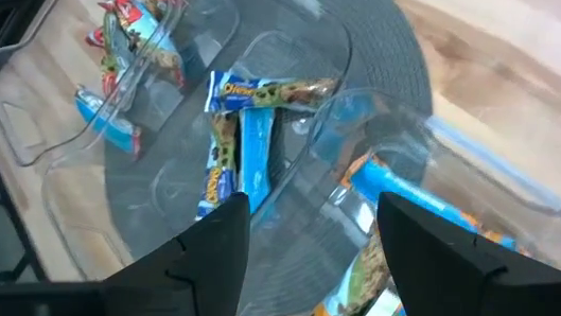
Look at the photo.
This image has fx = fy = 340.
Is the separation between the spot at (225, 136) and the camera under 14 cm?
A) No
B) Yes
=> A) No
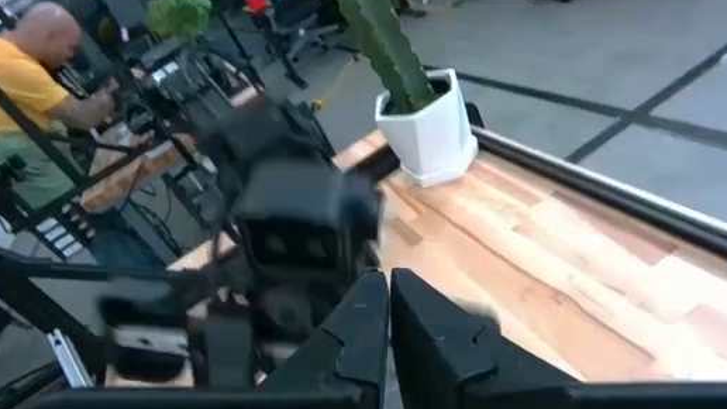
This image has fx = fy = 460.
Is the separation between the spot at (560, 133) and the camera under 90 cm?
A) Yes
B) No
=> B) No
